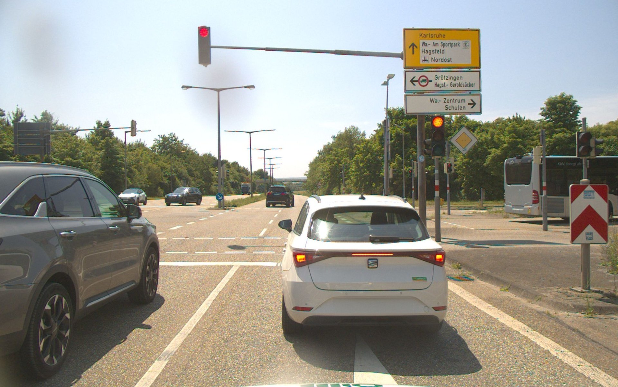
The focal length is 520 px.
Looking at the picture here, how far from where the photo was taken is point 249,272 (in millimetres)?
9785

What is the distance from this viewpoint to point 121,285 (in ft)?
20.5

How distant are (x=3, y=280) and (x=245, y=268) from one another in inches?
258

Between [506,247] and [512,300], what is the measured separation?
18.4 feet

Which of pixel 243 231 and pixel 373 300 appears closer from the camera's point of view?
pixel 373 300

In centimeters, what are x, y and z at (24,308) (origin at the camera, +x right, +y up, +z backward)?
(-209, -82, -376)

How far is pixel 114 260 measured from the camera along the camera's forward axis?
560 cm

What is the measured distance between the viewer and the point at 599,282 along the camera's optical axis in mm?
7341

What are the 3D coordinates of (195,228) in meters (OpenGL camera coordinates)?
(-4.65, -1.41, -20.34)

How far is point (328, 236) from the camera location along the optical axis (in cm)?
493

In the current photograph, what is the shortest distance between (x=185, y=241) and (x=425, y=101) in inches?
342

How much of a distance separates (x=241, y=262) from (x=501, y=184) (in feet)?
55.2

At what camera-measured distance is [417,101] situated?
16.9 m

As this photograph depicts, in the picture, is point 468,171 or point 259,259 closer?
point 259,259

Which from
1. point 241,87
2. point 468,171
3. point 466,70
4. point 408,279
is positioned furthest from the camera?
point 468,171

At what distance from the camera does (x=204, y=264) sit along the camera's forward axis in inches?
420

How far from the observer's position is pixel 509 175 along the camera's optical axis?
23.5 meters

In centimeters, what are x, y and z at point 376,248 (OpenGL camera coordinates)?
(58, -51, -478)

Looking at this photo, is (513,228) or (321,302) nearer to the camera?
(321,302)

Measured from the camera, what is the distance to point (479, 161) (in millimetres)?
55111

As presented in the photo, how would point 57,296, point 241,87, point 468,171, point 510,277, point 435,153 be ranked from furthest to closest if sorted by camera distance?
point 468,171
point 241,87
point 435,153
point 510,277
point 57,296

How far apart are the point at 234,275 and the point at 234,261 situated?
72.3 inches

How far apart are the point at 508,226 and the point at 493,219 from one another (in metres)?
4.66
